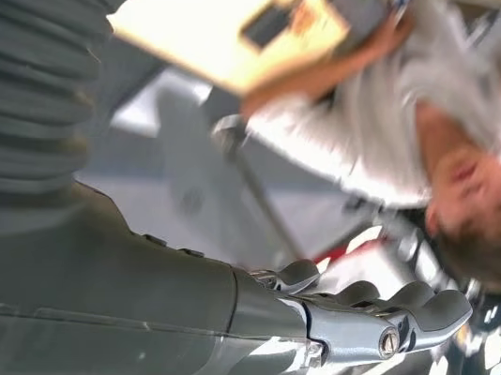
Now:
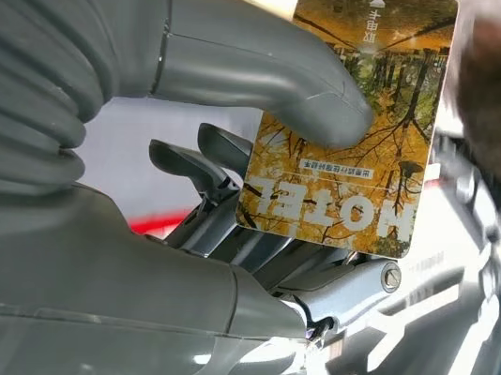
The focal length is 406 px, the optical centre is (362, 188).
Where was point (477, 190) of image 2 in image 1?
[419, 250]
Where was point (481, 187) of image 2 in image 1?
[424, 246]
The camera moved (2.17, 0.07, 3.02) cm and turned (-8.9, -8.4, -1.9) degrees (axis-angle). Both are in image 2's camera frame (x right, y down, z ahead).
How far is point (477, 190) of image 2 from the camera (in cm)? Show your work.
Match in image 1: (419, 250)
Lens distortion: small
With the camera's turn undone = (419, 250) rotated by (8.9, 8.4, 1.9) degrees = (479, 190)
Shift in x = 479 - 477 = 2 px, too small to triangulate
Depth by eye ~ 187.5 cm
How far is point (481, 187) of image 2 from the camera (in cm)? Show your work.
Match in image 1: (424, 246)
Lens distortion: small
With the camera's turn undone = (424, 246) rotated by (8.9, 8.4, 1.9) degrees = (485, 186)
Shift in x = 485 - 481 = 4 px, too small to triangulate
Depth by eye ~ 187.1 cm
